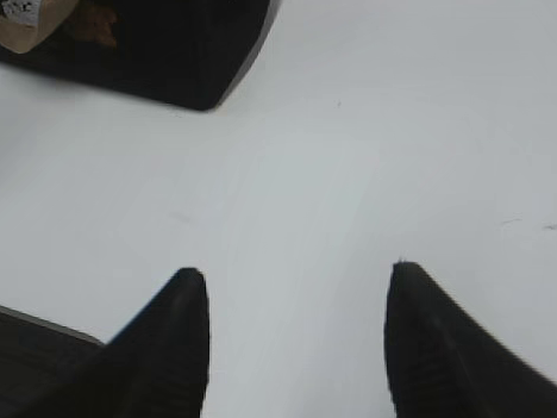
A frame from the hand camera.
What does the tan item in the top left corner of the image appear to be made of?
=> It appears to be made of paper or cardboard.
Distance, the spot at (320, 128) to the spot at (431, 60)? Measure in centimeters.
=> 11.5 cm
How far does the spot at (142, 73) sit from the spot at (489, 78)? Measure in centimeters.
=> 26.5 cm
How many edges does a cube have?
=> A cube has twelve edges.
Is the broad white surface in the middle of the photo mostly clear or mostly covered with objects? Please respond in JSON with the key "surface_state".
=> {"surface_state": "mostly clear"}
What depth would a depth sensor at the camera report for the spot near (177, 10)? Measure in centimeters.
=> 37.8 cm
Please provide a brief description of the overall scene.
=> The view looks down on a pale, largely empty surface with a few faint marks. A dark object and part of a tan item are visible in the upper left corner, while two black gripper fingers extend in from the bottom edge. A dark area lies beyond the surface at the lower left.
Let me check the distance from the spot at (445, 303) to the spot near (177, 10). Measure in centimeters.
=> 32.7 cm
